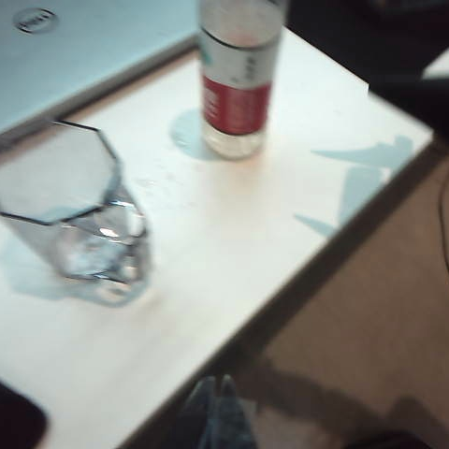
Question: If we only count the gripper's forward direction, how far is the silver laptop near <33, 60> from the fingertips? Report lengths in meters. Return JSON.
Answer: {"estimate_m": 0.377}

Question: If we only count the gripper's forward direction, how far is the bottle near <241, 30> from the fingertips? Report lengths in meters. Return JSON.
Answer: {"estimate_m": 0.268}

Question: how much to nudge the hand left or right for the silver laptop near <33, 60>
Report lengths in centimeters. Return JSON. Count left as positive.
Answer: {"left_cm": 21.5}

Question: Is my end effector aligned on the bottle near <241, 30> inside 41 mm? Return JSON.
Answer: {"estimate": false}

